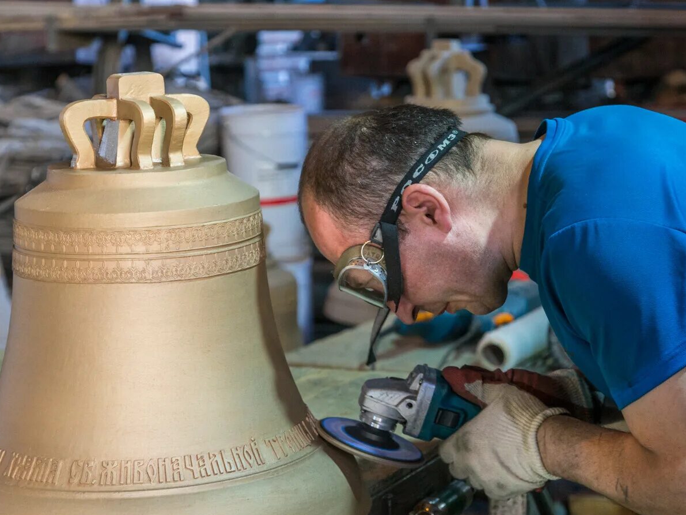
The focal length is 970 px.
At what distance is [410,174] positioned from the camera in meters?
1.26

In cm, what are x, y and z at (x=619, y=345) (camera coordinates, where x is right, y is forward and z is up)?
(31, 110, -10)

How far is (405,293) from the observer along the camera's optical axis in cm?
135

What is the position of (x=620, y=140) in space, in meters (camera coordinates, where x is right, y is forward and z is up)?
(0.35, 1.21, 0.15)

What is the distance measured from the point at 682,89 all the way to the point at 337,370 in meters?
4.41

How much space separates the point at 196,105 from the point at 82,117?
138mm

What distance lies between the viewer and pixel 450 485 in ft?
5.06

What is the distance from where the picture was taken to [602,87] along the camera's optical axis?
254 inches

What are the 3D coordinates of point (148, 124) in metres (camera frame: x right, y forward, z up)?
(-0.23, 1.14, 0.15)

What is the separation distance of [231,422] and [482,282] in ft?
1.31

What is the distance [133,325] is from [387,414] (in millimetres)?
409

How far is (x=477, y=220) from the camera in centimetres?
130

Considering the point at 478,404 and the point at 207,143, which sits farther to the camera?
the point at 207,143

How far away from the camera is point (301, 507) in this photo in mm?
1164

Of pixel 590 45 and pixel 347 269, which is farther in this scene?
pixel 590 45

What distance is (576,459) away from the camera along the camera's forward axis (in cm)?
127

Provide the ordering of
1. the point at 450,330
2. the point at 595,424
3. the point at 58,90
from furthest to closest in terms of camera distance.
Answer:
the point at 58,90 > the point at 450,330 > the point at 595,424

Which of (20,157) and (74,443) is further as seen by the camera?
(20,157)

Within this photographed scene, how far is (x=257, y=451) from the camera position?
1.18m

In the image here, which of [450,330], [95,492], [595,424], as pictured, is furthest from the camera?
[450,330]

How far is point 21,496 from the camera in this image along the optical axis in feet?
3.70

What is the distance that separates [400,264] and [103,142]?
414 mm

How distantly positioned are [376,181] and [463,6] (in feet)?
13.3
